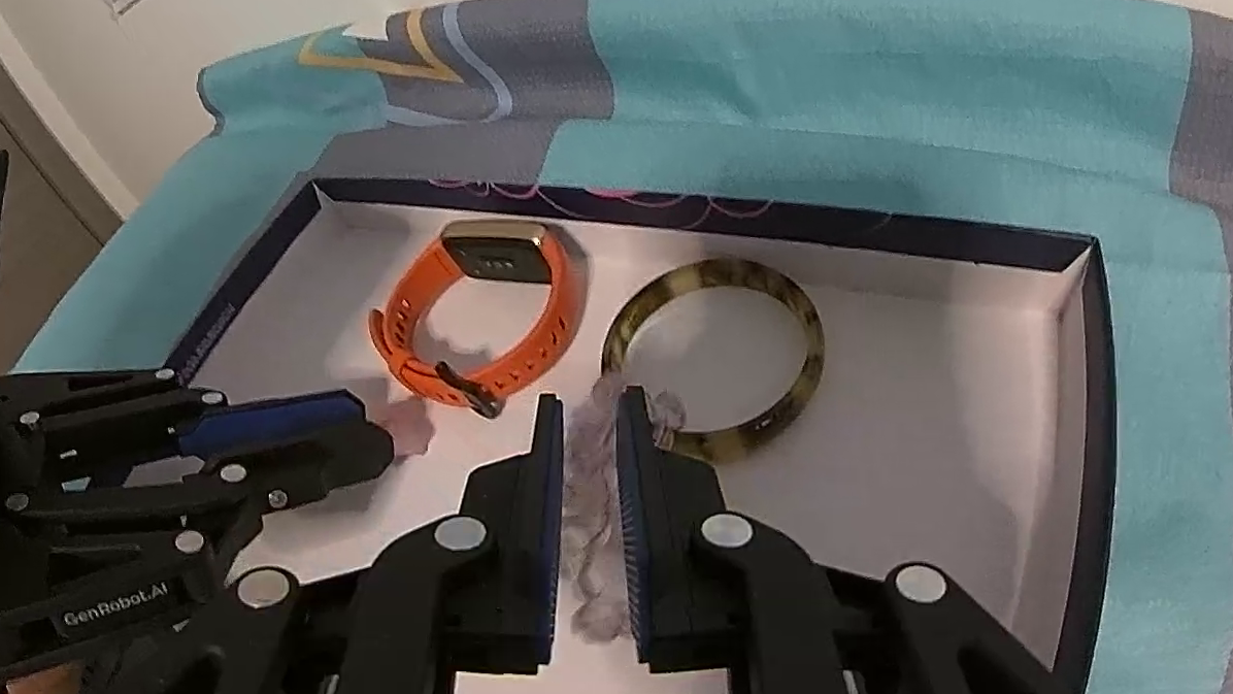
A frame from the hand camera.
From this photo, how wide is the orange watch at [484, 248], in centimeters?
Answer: approx. 7 centimeters
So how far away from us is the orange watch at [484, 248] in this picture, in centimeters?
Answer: approx. 21 centimeters
